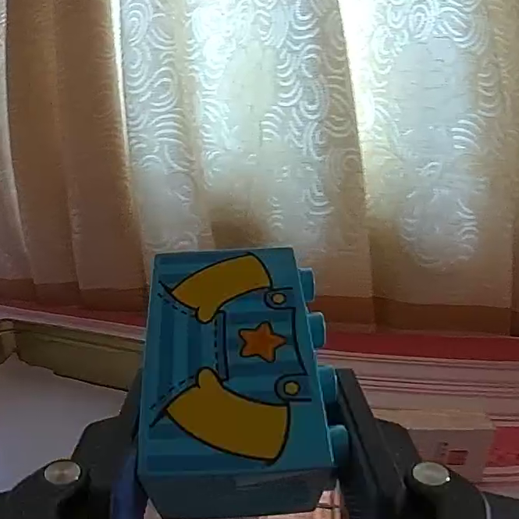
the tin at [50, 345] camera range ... 38.8 centimeters
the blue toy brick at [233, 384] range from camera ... 9.9 centimeters
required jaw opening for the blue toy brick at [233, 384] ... 3.8 centimeters
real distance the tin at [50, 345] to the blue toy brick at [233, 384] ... 33.7 centimeters
